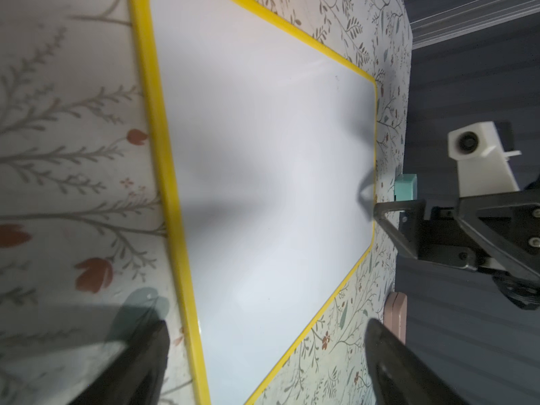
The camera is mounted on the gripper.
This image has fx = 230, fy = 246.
[INFO] pixel <323, 166> observed depth: 20 cm.
[INFO] nearer of pixel <192, 389> and pixel <113, 309>: Pixel <113, 309>.
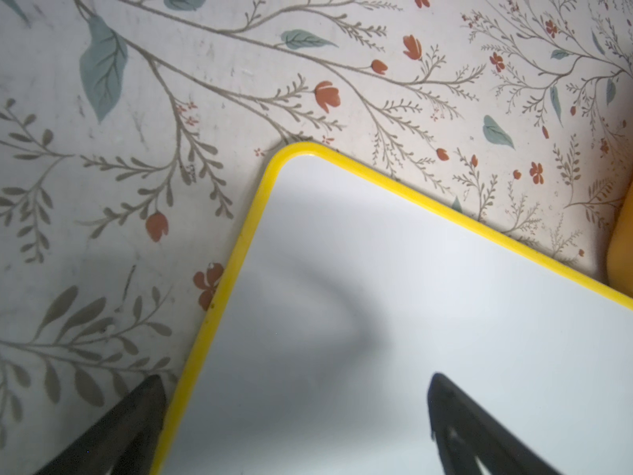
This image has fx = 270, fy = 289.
[INFO] pixel <549, 142> observed depth: 22 cm.
[INFO] nearer of pixel <324, 100> and pixel <267, 304>: Pixel <267, 304>.
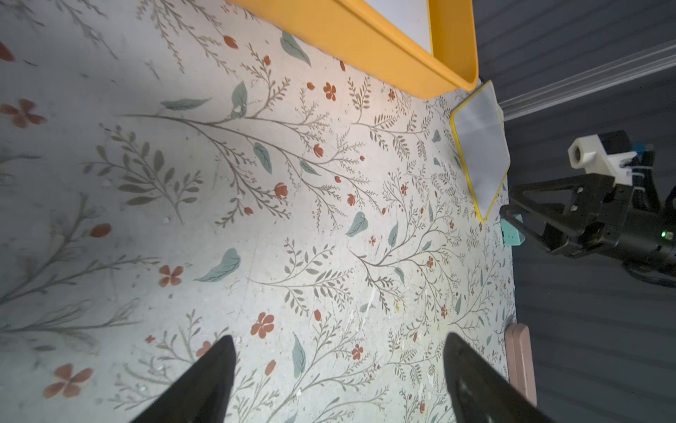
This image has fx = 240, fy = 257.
[INFO] pixel <444, 177> observed depth: 38 cm.
[INFO] nearer of pixel <275, 120> and pixel <496, 293>: Pixel <275, 120>.
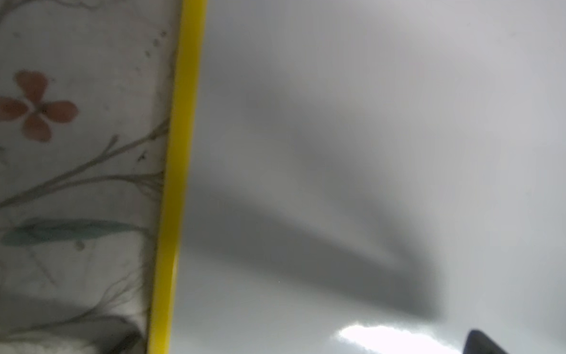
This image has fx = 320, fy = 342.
[INFO] pixel <105, 65> observed depth: 8 cm.
